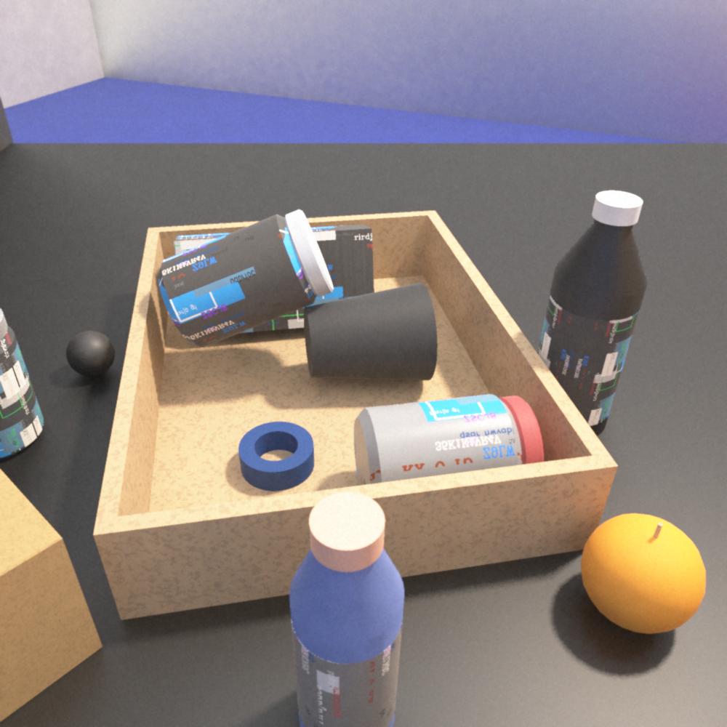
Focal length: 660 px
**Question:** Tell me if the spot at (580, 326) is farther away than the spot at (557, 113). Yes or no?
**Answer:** no

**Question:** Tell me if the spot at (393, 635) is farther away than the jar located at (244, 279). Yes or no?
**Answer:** no

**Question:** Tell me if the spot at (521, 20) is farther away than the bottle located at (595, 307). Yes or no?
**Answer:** yes

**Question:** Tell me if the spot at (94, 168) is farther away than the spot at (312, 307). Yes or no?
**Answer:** yes

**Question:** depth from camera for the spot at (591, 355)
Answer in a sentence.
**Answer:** The z-distance from the camera to the spot at (591, 355) is 48.0 cm.

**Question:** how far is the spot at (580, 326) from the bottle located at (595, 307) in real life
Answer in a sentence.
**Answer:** The real-world distance between the bottle located at (595, 307) and the spot at (580, 326) is approximately 1.8 cm.

